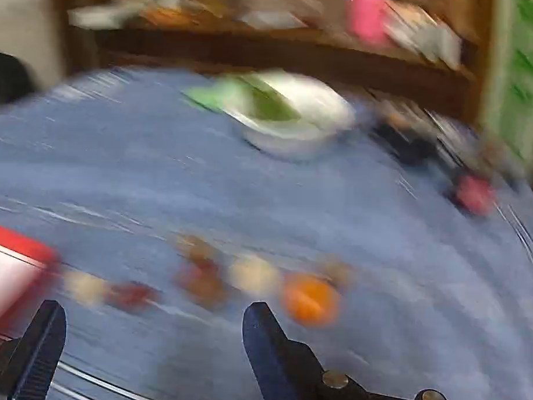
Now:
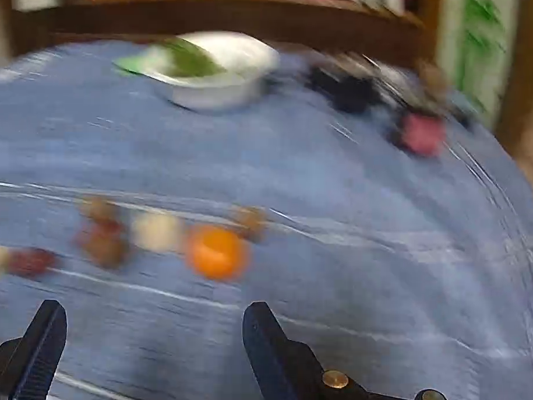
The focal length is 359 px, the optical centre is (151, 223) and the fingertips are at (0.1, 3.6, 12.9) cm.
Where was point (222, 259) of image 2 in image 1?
[316, 307]
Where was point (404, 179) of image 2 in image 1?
[457, 235]
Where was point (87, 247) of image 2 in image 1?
[185, 285]
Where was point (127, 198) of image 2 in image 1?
[218, 238]
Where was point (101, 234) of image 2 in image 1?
[198, 273]
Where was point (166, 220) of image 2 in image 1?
[263, 266]
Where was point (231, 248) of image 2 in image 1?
[323, 298]
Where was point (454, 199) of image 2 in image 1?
[500, 257]
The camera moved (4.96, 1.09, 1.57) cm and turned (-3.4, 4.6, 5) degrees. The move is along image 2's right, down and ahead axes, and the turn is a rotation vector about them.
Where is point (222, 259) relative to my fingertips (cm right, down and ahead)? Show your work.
Same point in image 1: (316, 307)
Lens distortion: too large to triangulate
Depth ≈ 20.0 cm
Right of the camera = (x - centre x) × depth / focal length = (222 - 151) × 20.0 / 359 = 4.0 cm
Down from the camera = (y - centre y) × depth / focal length = (259 - 223) × 20.0 / 359 = 2.0 cm
From the fingertips = (right, down, depth) - fingertips = (4.0, 2.0, 20.0) - (0.1, 3.6, 12.9) = (3.9, -1.6, 7.1) cm
Would the fingertips close on that exact spot? no
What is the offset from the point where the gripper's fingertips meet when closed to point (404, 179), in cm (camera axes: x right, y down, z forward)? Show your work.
Same point in image 1: (457, 235)
Lens distortion: too large to triangulate
Depth ≈ 24.7 cm
Right of the camera ≈ 21.3 cm
Down from the camera ≈ -3.7 cm
From the fingertips = (right, down, depth) - fingertips = (21.3, -3.7, 24.7) - (0.1, 3.6, 12.9) = (21.2, -7.3, 11.8) cm
Would the fingertips close on that exact spot? no
